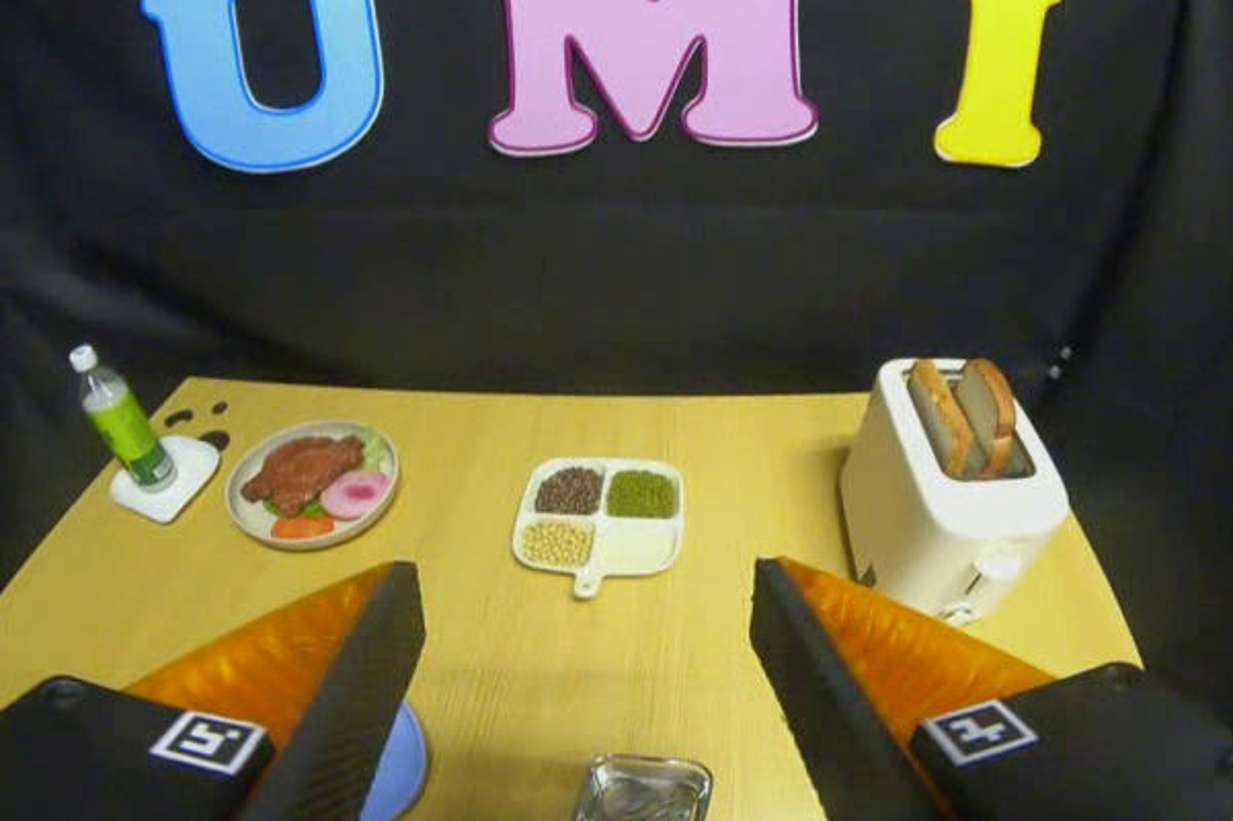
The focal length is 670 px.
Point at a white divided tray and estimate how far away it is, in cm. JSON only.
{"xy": [632, 544], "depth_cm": 58.2}
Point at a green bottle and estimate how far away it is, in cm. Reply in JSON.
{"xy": [113, 411], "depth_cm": 60.7}
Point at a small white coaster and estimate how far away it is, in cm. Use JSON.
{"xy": [195, 458], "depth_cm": 72.7}
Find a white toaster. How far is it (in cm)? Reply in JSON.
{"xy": [944, 534], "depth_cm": 37.5}
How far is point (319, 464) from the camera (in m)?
0.686
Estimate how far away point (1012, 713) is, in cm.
6.4
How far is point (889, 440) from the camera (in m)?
0.487
